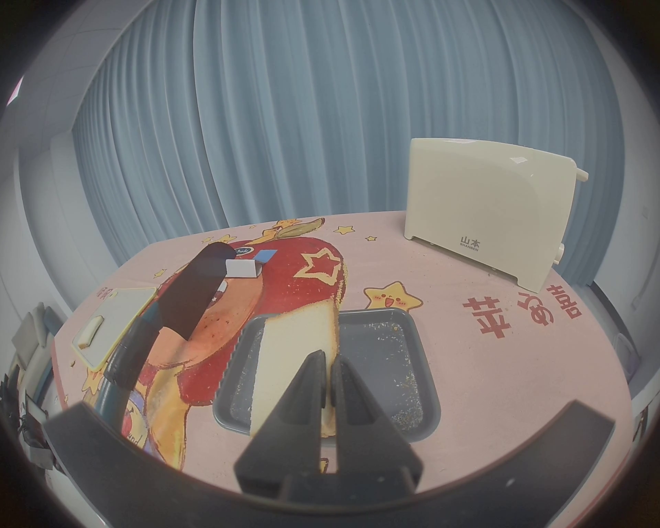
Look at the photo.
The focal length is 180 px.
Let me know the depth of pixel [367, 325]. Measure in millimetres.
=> Estimated at 155 millimetres.
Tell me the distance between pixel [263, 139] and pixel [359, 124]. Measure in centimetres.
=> Close to 48.9 centimetres.
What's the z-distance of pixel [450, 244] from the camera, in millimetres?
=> It's 225 millimetres away.
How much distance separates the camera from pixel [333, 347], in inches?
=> About 3.5 inches from the camera.
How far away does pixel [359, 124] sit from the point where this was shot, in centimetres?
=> 64.9 centimetres, roughly.
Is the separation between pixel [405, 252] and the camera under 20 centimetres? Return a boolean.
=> false
